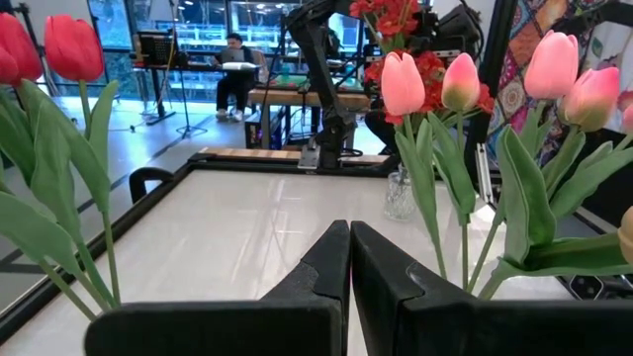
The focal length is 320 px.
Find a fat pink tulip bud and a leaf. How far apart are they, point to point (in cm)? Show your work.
Fat pink tulip bud: at (552, 69), depth ≈ 23.2 cm
Leaf: at (579, 187), depth ≈ 24.4 cm
Offset across the image ≈ 9.1 cm
Depth offset = 24.4 - 23.2 = 1.2 cm
Distance = √(offset across the image² + depth offset²) = √(9.1² + 1.2²) = 9.2 cm
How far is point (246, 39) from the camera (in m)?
3.935
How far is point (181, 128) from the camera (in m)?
4.009
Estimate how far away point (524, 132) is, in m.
0.255
